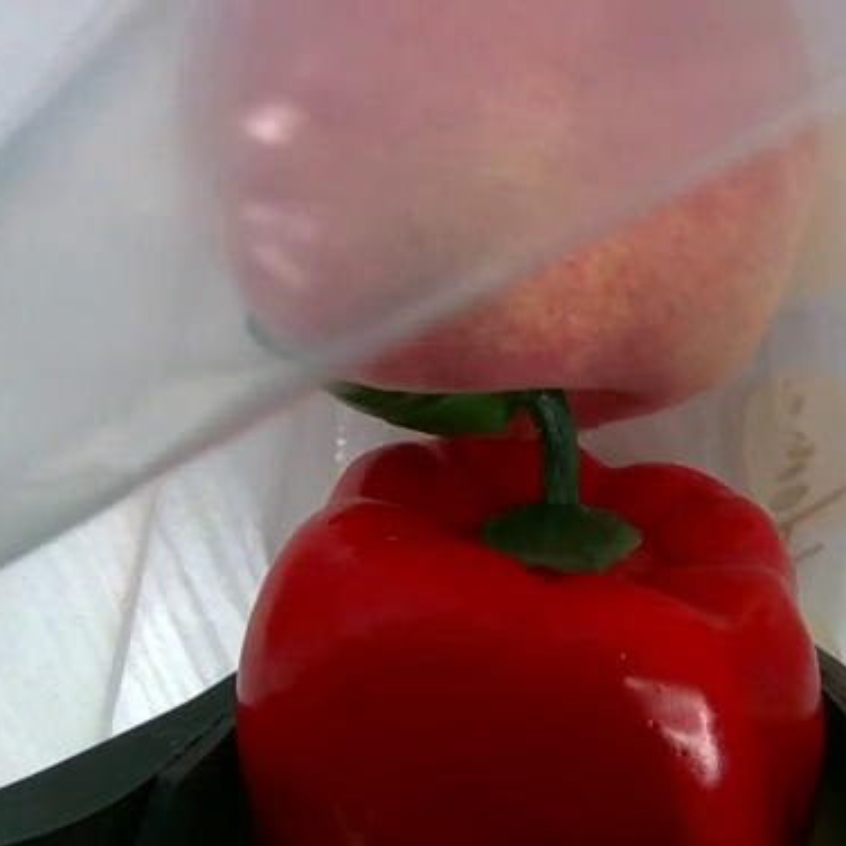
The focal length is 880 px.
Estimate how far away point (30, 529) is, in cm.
16.0
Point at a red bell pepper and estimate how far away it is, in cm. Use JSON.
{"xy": [529, 721], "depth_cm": 8.5}
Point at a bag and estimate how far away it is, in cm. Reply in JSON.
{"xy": [64, 460], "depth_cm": 15.7}
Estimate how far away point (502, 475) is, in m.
0.115
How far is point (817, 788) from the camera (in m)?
0.103
